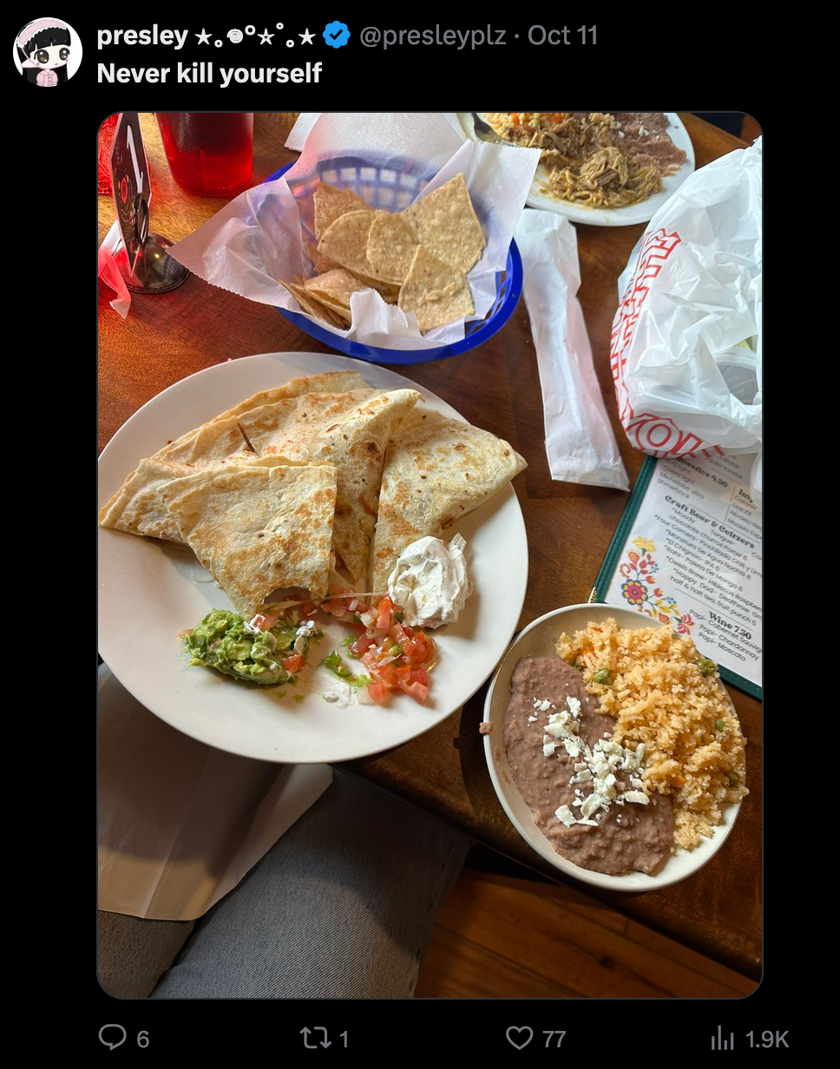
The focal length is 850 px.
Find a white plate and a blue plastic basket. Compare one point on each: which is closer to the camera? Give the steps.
White plate: pixel (186, 597), depth ≈ 53.3 cm
Blue plastic basket: pixel (396, 199), depth ≈ 68.5 cm
Compare the depths: 53.3 < 68.5
Answer: white plate
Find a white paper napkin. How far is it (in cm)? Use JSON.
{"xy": [566, 356], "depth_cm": 65.8}
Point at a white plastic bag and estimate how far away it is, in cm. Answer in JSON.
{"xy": [693, 318], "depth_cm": 60.9}
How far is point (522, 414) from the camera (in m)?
0.637
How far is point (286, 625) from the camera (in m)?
0.527
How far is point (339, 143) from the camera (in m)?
0.648
